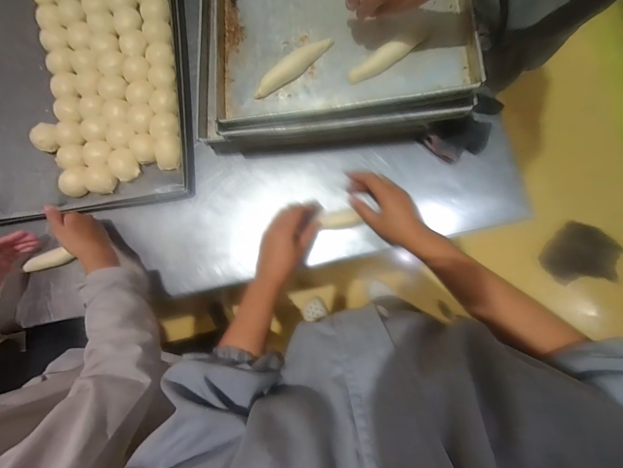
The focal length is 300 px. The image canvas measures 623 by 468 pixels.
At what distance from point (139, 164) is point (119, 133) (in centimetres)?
6.3

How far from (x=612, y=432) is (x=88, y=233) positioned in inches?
24.14

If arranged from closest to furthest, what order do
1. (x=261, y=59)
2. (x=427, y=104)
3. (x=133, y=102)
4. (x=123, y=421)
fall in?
(x=123, y=421) < (x=427, y=104) < (x=261, y=59) < (x=133, y=102)

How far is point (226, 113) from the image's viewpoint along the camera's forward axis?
0.472 meters

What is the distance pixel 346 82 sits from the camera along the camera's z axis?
448mm

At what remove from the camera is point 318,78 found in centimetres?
45.9

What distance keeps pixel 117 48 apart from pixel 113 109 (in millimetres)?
114

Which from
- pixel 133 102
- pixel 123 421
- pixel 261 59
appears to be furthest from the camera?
pixel 133 102

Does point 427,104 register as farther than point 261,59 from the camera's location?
No

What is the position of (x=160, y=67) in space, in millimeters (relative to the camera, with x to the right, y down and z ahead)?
(-269, -297, 534)

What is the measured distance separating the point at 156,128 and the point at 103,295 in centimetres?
29.2

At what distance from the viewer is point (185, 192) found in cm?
53.5

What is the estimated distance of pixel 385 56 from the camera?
0.429m

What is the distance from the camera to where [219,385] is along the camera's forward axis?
1.052 feet

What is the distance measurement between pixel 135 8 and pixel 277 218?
1.588ft

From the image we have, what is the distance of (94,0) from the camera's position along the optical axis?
55.2 centimetres

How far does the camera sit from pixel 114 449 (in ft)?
1.011

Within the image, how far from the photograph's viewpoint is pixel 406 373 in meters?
0.216

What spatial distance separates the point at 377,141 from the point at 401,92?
0.299 feet

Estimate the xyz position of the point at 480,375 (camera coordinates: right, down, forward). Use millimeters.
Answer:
(123, 103, 217)

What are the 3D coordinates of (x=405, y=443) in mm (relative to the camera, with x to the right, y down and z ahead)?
(55, 123, 175)

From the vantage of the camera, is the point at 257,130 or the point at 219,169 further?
the point at 219,169

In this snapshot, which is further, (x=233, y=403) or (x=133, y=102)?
(x=133, y=102)
